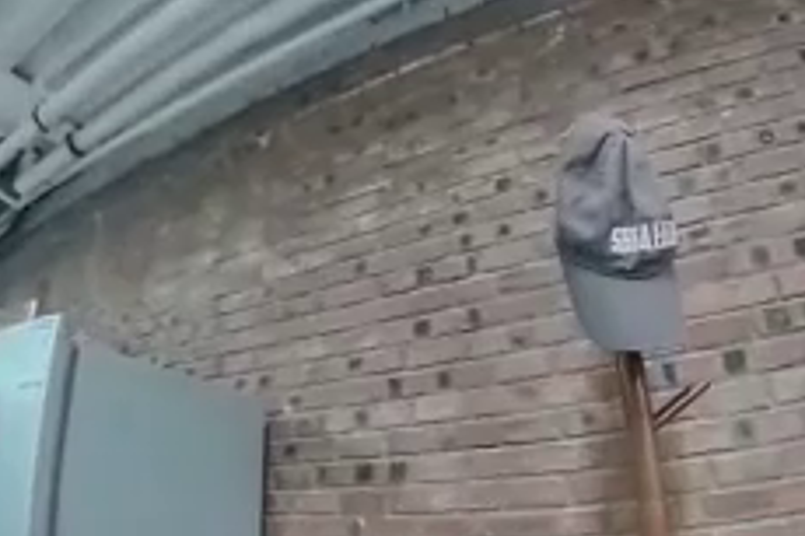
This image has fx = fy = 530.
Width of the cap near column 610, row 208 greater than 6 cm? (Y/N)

Y

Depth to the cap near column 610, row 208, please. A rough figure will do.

52 cm

